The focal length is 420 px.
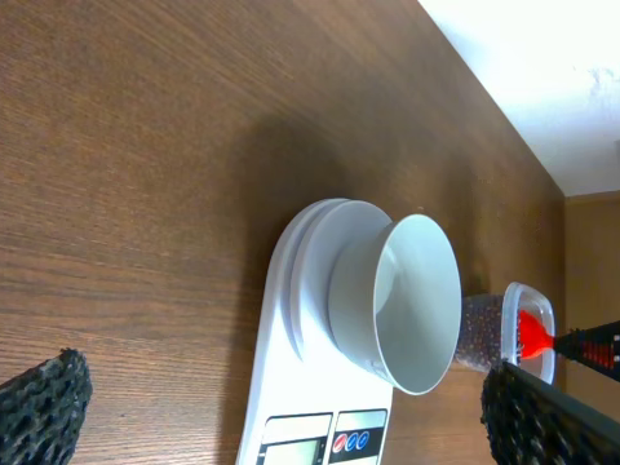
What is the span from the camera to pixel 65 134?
207 mm

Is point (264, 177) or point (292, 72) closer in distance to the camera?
point (264, 177)

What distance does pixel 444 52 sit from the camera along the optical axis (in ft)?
1.822

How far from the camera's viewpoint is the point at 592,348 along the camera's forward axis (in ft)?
1.512

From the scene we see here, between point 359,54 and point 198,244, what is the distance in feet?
0.855

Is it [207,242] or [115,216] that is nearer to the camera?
[115,216]

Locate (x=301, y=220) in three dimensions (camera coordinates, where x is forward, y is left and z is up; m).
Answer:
(0.298, 0.006, 0.009)

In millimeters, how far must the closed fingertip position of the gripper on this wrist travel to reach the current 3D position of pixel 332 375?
218

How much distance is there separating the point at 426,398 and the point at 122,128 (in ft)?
1.307

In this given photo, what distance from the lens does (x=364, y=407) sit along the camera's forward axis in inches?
13.27

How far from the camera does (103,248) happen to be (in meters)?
0.217

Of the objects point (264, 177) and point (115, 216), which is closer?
point (115, 216)

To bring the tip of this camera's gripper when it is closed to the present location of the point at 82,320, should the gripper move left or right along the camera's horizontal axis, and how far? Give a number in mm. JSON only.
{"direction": "left", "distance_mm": 111}

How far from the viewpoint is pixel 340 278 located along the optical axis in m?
0.278

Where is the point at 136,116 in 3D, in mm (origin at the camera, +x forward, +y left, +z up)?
(236, 100, 66)

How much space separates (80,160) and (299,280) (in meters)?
0.144

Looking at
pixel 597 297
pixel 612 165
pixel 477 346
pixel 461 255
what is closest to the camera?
pixel 477 346

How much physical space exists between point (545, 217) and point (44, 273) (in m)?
0.889

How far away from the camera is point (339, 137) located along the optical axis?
37.2cm

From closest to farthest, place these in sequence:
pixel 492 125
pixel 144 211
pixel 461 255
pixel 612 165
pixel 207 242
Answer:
pixel 144 211 → pixel 207 242 → pixel 461 255 → pixel 492 125 → pixel 612 165

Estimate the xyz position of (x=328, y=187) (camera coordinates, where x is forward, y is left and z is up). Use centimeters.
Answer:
(35.6, -1.5, 3.8)

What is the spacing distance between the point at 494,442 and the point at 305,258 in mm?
190

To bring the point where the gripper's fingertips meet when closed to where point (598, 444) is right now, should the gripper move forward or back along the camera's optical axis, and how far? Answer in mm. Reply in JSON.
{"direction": "back", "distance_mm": 32}

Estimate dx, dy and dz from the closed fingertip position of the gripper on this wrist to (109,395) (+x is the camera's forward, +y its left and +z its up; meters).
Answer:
(0.119, 0.100, -0.051)

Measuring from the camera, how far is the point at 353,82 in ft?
1.299

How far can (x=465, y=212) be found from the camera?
0.561 m

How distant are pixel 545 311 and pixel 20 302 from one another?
578mm
